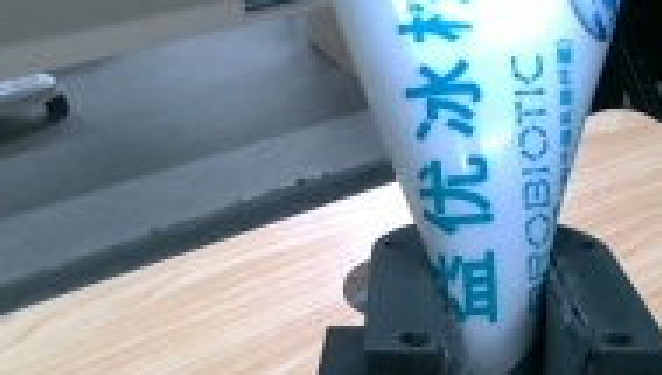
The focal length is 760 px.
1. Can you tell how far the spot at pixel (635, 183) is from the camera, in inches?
18.1 inches
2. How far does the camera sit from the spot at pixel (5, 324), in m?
0.395 metres
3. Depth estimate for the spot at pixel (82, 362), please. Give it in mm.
369 millimetres
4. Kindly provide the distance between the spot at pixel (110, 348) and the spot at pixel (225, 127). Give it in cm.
141.4 centimetres
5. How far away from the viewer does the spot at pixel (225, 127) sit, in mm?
1767 millimetres
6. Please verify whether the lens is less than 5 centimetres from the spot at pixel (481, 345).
no
